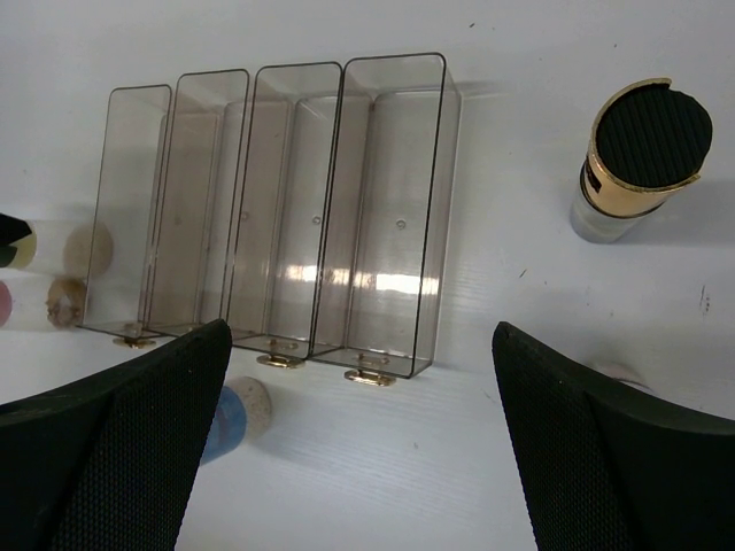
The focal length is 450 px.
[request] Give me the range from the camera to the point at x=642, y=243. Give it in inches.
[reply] Estimated at 12.3 in.
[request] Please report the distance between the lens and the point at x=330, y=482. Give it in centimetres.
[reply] About 38.6 cm.
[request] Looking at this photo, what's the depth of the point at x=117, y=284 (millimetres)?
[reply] It's about 484 mm away.
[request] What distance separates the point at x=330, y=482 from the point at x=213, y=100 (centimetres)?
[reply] Roughly 37.2 cm.
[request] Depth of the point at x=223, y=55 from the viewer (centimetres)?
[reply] It's 44.9 cm away.
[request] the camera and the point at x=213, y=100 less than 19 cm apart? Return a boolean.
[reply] false
